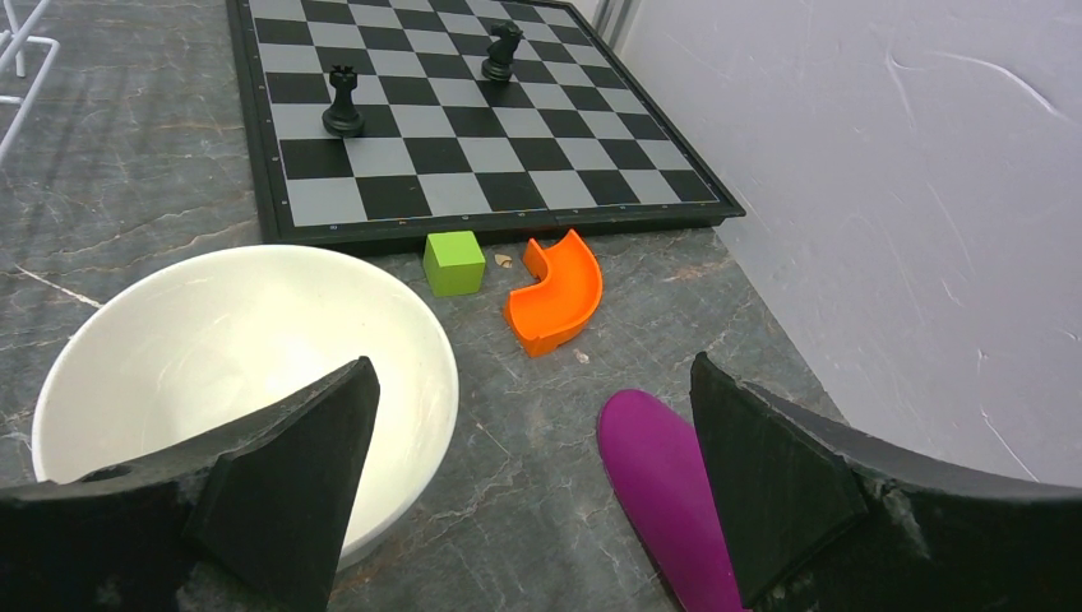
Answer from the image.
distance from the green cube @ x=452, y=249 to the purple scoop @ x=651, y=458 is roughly 14.2 centimetres
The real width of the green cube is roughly 3.2 centimetres.
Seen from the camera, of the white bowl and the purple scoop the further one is the purple scoop.
